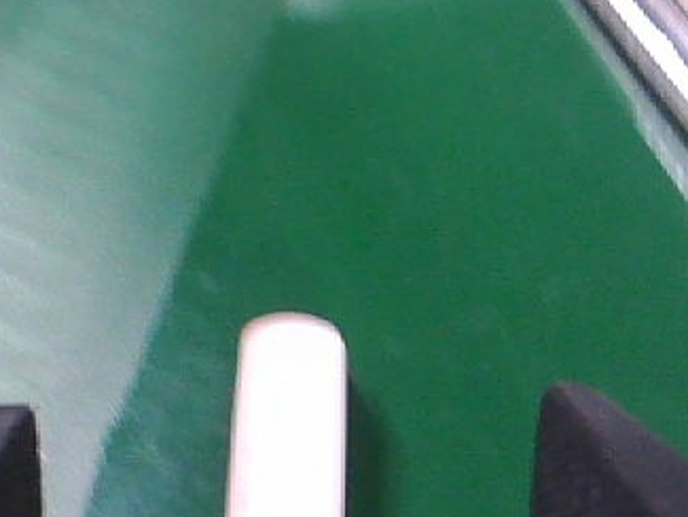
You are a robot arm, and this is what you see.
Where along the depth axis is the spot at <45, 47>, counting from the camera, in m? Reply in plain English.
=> The depth is 0.505 metres.
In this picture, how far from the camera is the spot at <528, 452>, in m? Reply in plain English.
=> Looks like 0.425 metres.
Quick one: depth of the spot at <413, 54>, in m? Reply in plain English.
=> It's 0.515 metres away.
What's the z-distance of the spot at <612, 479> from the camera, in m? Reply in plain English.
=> Close to 0.101 metres.
